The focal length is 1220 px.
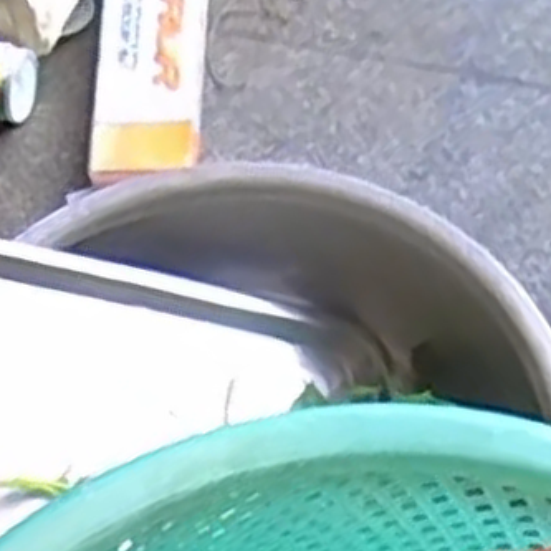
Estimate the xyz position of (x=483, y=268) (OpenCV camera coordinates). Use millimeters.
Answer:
(133, -4, 796)

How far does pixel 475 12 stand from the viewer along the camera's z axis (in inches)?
41.77

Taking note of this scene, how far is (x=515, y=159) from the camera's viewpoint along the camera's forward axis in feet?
3.257

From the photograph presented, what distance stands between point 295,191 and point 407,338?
133 millimetres

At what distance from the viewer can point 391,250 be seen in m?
0.827

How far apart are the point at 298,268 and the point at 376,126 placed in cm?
20.6

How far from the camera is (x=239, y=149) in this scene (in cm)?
100.0

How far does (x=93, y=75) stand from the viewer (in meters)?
1.014

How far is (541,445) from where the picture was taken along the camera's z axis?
342mm

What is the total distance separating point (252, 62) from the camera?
1042 mm

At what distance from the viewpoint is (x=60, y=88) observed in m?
1.026

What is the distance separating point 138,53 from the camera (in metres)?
1.014

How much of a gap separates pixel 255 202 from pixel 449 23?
318mm

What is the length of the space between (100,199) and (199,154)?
161 mm

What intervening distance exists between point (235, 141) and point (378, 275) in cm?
21.8

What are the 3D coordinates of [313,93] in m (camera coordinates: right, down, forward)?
(0.031, -0.150, 1.026)

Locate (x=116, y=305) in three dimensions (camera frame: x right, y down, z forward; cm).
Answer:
(-10.8, 2.0, 82.3)
